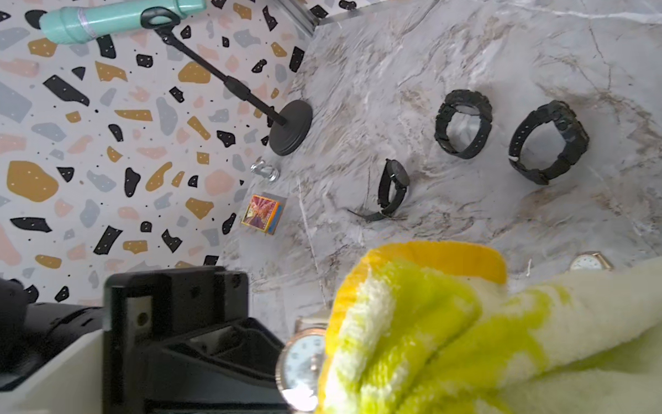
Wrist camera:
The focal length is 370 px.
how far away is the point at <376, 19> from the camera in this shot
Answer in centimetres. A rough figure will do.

74 centimetres

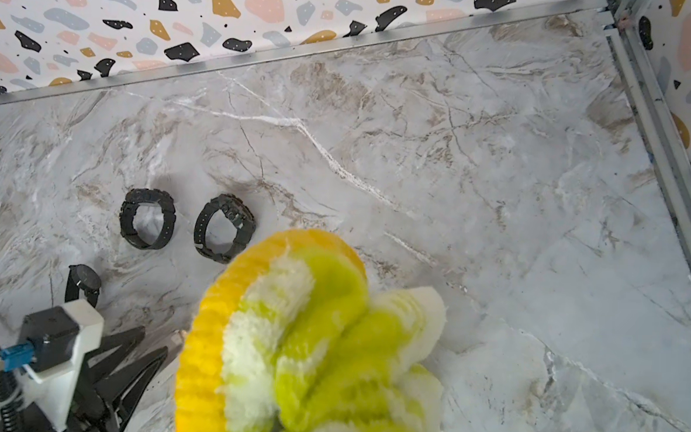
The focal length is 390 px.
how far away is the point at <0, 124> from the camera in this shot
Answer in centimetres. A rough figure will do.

65 centimetres

